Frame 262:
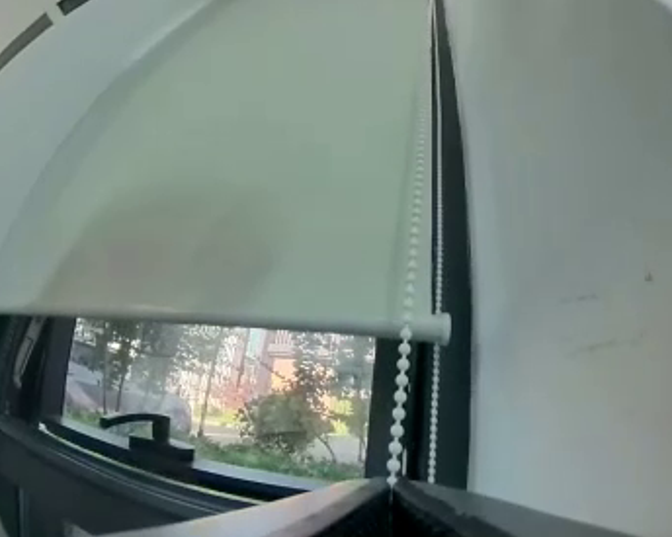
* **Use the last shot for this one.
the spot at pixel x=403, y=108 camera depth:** 359 millimeters
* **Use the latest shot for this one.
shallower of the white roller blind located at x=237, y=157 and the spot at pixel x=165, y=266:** the spot at pixel x=165, y=266
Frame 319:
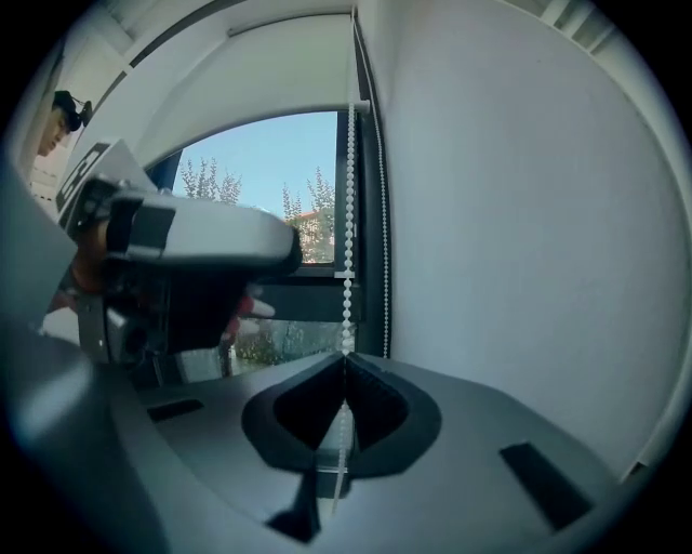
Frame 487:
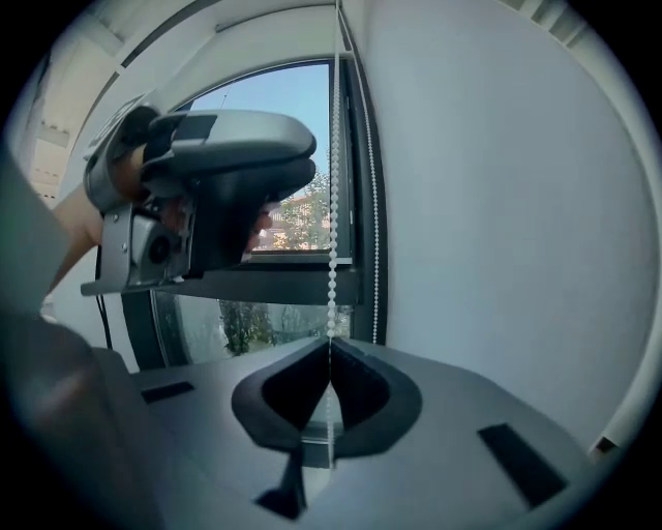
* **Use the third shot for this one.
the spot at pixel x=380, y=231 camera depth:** 212 millimeters
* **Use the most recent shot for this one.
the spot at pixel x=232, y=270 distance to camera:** 274 millimeters
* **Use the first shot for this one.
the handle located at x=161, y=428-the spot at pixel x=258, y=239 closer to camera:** the spot at pixel x=258, y=239
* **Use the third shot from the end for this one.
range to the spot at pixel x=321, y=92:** 396 millimeters
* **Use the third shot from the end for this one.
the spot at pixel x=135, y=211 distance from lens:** 326 millimeters
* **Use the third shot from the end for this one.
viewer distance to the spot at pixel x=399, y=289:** 239 millimeters
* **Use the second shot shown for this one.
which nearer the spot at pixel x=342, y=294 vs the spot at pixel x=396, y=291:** the spot at pixel x=396, y=291
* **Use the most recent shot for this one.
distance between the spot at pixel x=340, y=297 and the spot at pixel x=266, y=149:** 241 millimeters
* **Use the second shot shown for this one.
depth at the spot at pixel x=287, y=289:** 266 millimeters
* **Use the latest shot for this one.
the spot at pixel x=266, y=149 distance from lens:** 68 millimeters
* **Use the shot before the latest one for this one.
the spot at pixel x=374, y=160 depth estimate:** 222 millimeters
